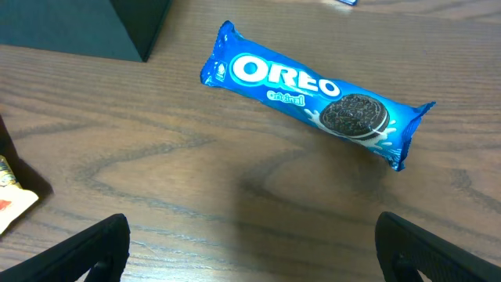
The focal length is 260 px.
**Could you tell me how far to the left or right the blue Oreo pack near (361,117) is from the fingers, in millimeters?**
82 mm to the right, more or less.

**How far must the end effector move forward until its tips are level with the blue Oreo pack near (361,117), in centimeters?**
That'd be 10.4 cm.

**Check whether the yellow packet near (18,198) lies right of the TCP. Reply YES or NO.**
NO

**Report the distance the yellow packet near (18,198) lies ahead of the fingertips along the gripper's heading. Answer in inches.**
3.1 in forward.

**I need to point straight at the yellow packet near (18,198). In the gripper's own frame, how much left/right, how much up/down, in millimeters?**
You'd move 171 mm to the left and 46 mm down.

